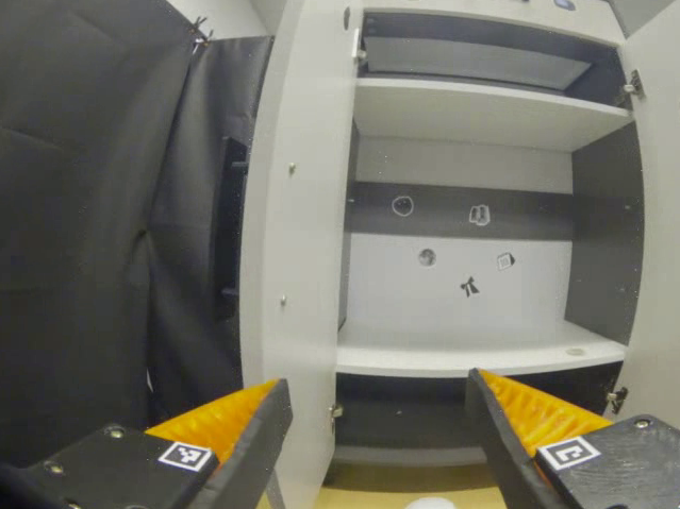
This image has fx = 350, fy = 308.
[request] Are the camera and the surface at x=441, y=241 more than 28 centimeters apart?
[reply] yes
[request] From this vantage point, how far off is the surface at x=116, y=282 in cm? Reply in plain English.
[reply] It's about 77.7 centimeters away.
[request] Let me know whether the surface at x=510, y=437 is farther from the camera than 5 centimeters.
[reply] yes
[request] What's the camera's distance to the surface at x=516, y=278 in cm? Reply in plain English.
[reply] Approximately 63.5 centimeters.
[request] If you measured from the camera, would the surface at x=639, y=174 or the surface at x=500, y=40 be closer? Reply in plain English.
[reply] The nearer one is the surface at x=639, y=174.
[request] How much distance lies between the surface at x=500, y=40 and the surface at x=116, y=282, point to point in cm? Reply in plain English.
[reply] roughly 109.4 centimeters
